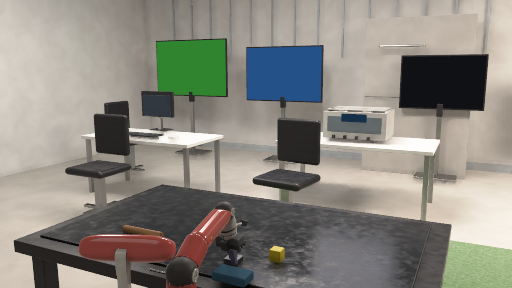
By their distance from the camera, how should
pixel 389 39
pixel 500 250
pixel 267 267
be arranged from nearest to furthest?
pixel 267 267 < pixel 500 250 < pixel 389 39

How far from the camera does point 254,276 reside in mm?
1697

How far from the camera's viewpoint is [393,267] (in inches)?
69.56

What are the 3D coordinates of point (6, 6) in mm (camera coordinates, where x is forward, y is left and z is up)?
(6416, 3597, 1982)

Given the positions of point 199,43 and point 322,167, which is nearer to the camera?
point 322,167

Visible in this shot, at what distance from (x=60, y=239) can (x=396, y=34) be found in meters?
5.526

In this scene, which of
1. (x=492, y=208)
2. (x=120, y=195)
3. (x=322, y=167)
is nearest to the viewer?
(x=492, y=208)

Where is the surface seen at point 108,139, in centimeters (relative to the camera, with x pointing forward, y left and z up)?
(491.1, 162.8, 5.0)

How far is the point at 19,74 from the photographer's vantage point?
667.4cm

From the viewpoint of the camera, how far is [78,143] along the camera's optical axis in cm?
776.7

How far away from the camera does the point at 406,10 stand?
6.869m

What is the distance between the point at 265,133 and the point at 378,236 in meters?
6.237

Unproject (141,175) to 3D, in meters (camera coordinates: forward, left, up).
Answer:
(6.566, 1.690, -0.465)

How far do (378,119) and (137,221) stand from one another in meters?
3.196

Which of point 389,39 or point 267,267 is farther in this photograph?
point 389,39

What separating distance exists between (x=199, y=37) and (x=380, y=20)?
362.9cm

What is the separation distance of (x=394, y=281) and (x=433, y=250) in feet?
1.354

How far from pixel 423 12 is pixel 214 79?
350.9 centimetres

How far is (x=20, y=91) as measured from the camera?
22.011ft

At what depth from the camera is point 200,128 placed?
8.905 metres

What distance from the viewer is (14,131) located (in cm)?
666.8

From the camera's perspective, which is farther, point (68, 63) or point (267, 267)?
point (68, 63)

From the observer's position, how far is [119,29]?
27.717ft
